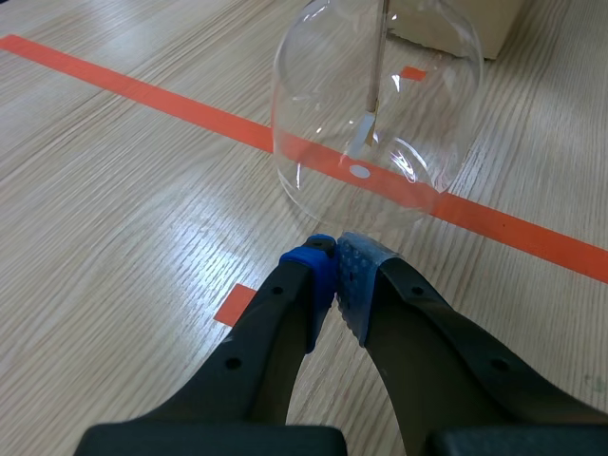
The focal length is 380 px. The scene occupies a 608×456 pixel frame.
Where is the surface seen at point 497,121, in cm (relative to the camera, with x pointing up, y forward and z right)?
(7.5, 24.2, 12.4)

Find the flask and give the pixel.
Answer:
(375, 114)

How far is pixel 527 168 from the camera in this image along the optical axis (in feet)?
0.709

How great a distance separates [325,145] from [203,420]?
0.186 metres

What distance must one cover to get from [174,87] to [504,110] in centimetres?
22.9

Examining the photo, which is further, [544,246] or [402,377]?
[544,246]

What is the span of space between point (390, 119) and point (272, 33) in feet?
0.459

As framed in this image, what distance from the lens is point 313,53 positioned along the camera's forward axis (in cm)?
28.8

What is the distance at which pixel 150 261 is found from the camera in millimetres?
182

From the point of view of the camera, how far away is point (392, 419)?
0.141 m

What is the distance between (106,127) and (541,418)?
0.875ft

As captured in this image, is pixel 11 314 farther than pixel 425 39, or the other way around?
pixel 425 39

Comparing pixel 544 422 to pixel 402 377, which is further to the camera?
pixel 402 377

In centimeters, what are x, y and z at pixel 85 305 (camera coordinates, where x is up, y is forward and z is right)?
(-3.2, 16.9, -10.1)

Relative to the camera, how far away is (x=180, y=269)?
0.180 metres

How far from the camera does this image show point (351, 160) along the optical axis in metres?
0.221

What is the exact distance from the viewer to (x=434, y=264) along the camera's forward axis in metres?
0.180

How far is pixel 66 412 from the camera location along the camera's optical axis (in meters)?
0.143
